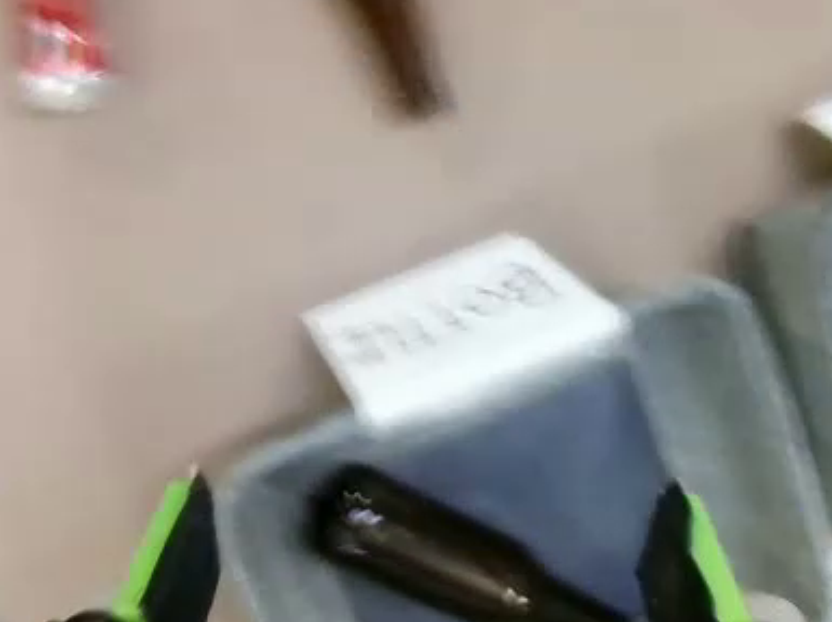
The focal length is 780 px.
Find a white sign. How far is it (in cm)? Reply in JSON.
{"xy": [431, 342], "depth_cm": 32.7}
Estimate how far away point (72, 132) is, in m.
0.380
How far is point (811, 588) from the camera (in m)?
0.352
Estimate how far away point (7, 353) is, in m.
0.370
